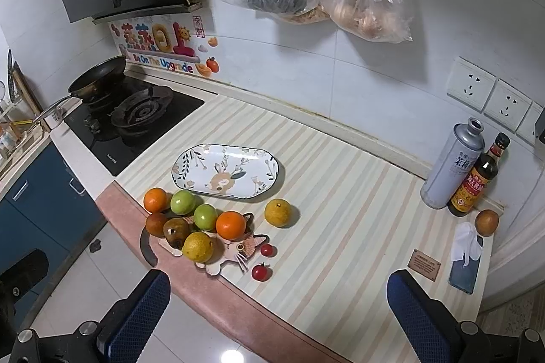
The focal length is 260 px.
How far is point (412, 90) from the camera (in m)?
0.483
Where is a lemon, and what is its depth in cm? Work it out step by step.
Location: (198, 247)
Endpoints: (184, 240), (213, 254)
Size in pixels = √((213 − 184)² + (254 − 240)²) = 32 px
Actual size ≈ 6.4 cm
Distance from the camera = focal length × actual size ÷ size in pixels = 260 × 6.4 ÷ 32 = 52.0 cm
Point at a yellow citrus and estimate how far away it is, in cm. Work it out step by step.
Location: (278, 213)
Endpoints: (278, 198), (278, 228)
Size in pixels = 228 − 198 = 30 px
Actual size ≈ 6.0 cm
Distance from the camera = focal length × actual size ÷ size in pixels = 260 × 6.0 ÷ 30 = 52.0 cm
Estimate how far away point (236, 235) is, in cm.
52.6
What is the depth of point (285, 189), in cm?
62.3
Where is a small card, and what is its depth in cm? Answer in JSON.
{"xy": [424, 265], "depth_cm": 49.1}
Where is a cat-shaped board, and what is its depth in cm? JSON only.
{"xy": [234, 250], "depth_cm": 53.9}
